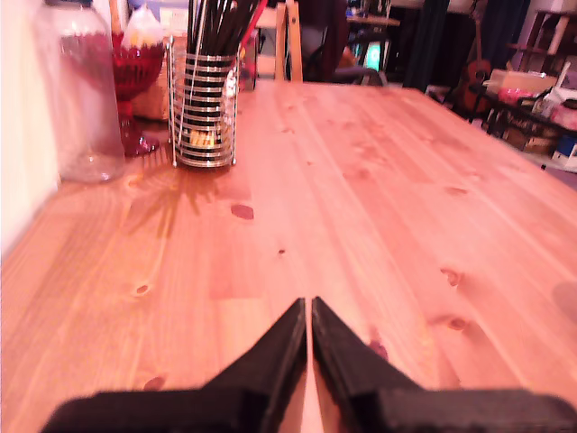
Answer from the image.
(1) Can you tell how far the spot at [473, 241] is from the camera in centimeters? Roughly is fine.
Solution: ~48 centimeters
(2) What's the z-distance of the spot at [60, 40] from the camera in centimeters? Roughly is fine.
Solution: ~42 centimeters
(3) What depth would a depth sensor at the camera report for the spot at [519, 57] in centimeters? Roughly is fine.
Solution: ~343 centimeters
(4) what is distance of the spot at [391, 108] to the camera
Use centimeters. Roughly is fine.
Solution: ~94 centimeters
